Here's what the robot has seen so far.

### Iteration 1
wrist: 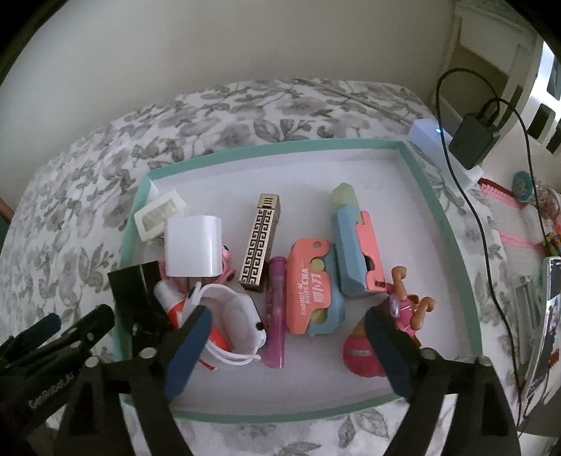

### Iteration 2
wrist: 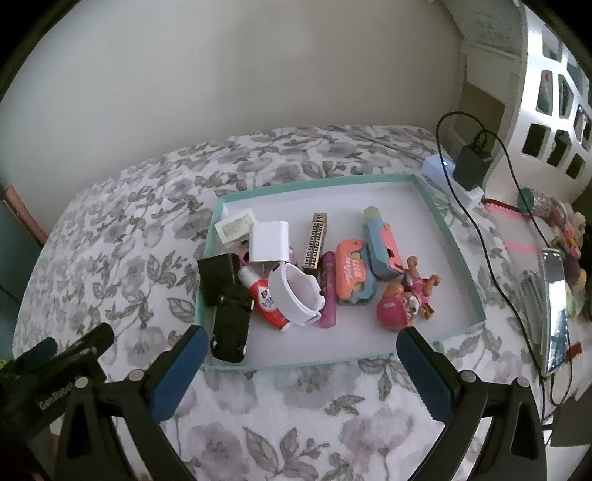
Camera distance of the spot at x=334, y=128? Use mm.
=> The depth of the spot at x=334, y=128 is 452 mm.
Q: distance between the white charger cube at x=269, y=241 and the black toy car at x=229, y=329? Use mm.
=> The direct distance between the white charger cube at x=269, y=241 and the black toy car at x=229, y=329 works out to 96 mm.
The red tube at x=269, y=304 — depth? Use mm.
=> From where the picture was taken, the red tube at x=269, y=304 is about 215 mm away.
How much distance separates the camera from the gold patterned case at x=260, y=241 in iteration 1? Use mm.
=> The gold patterned case at x=260, y=241 in iteration 1 is at a depth of 167 mm.
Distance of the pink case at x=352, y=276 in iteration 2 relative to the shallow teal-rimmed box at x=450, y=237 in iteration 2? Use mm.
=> Measured point to point, the shallow teal-rimmed box at x=450, y=237 in iteration 2 and the pink case at x=352, y=276 in iteration 2 are 139 mm apart.
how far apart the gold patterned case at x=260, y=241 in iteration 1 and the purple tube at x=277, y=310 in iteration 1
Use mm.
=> Straight-line distance, the gold patterned case at x=260, y=241 in iteration 1 to the purple tube at x=277, y=310 in iteration 1: 53 mm.
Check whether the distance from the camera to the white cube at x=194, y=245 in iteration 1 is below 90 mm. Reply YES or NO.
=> NO
